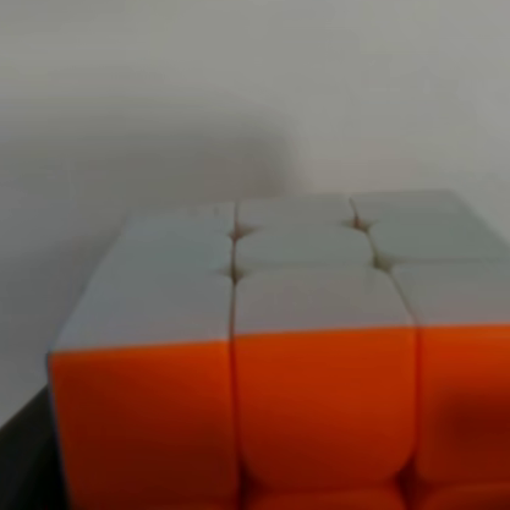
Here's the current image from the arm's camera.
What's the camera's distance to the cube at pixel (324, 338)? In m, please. Looks like 0.073 m.
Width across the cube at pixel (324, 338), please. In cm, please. I'd put it at 1.8 cm.
